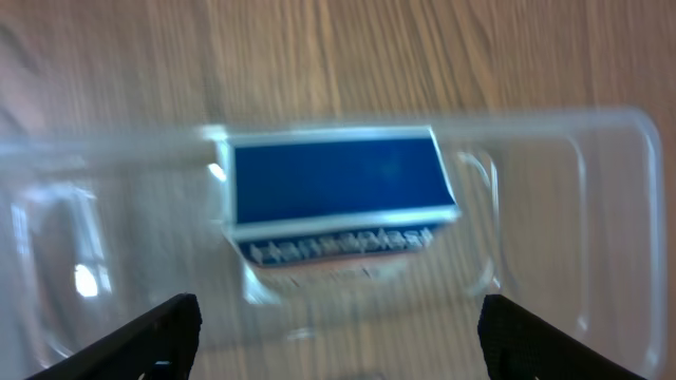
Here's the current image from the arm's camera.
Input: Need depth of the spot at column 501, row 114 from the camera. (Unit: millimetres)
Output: 252
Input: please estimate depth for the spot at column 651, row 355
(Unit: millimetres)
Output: 299
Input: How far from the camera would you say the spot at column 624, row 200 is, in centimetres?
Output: 28.4
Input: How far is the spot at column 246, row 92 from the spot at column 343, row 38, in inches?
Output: 2.8
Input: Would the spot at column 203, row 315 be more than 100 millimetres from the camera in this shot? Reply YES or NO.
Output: YES
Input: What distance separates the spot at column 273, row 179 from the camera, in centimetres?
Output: 11.8
